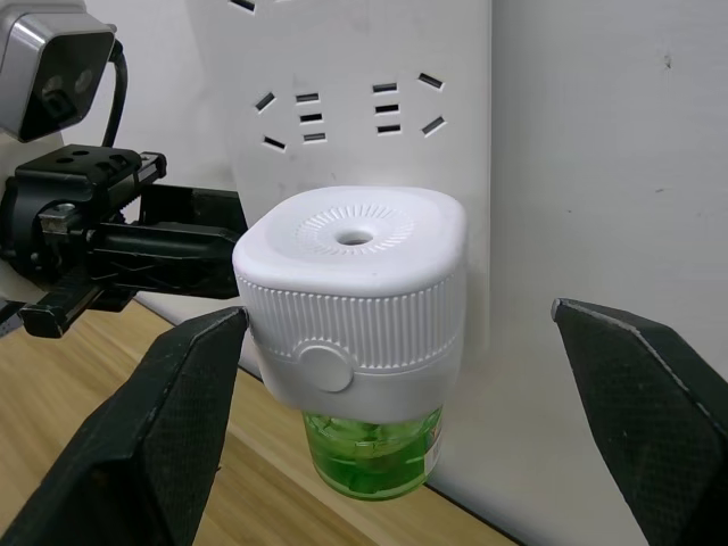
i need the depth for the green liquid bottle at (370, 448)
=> 12.3 centimeters from the camera.
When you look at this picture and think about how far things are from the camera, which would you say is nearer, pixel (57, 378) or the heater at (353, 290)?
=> The heater at (353, 290) is closer to the camera.
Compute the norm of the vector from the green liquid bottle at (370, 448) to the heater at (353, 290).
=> 5.7 centimeters
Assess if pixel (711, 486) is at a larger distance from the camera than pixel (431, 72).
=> no
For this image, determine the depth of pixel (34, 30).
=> 12.1 centimeters from the camera.
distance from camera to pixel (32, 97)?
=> Pixel (32, 97) sits about 13.1 centimeters away.
